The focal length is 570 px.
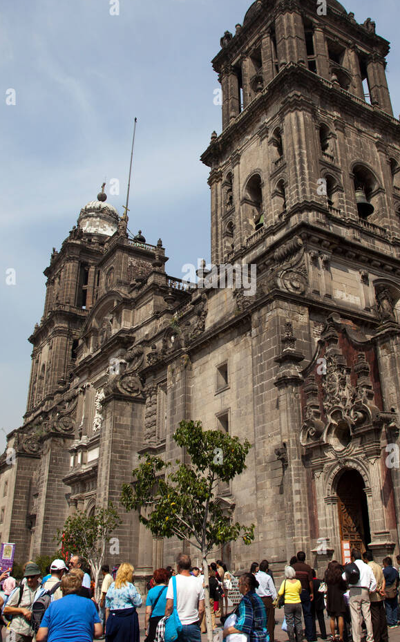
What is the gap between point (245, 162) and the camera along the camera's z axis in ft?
111

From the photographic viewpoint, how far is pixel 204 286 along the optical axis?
3051 cm

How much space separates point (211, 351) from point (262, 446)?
6.86 meters

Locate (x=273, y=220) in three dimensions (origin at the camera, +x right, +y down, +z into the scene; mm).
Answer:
(3826, -5226, 29351)

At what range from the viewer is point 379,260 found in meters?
28.9

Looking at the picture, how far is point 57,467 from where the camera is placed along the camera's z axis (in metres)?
46.2

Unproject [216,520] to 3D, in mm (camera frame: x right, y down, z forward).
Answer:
(338, 4009, 11610)

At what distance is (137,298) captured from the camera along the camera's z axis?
41680 millimetres

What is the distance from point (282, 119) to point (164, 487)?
25.4 metres

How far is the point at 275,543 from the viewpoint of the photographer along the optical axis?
19.9 meters

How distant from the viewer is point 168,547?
2674cm

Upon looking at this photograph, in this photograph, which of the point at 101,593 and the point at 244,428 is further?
the point at 244,428

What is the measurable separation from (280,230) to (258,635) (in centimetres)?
2331

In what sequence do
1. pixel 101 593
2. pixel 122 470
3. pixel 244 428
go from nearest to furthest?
pixel 101 593 < pixel 244 428 < pixel 122 470

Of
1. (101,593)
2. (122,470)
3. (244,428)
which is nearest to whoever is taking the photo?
(101,593)

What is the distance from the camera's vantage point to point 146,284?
40887mm

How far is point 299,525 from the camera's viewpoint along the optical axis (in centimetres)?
1928

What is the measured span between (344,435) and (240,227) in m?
16.3

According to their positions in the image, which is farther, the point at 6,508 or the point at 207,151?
the point at 6,508

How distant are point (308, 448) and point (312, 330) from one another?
5.50 metres

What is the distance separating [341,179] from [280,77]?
6.65 meters

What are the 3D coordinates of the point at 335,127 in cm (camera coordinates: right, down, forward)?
(774, -1107, 3223)

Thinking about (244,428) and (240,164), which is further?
(240,164)
